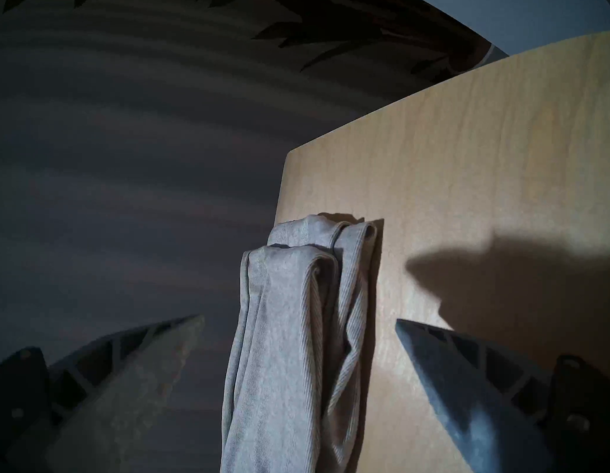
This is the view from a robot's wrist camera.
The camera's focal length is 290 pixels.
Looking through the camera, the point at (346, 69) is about 0.94 meters away.
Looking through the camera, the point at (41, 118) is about 0.69 meters away.
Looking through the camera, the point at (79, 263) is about 0.78 meters away.
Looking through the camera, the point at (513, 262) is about 0.10 meters away.
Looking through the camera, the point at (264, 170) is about 0.91 meters away.
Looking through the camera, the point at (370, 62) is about 0.96 meters away.
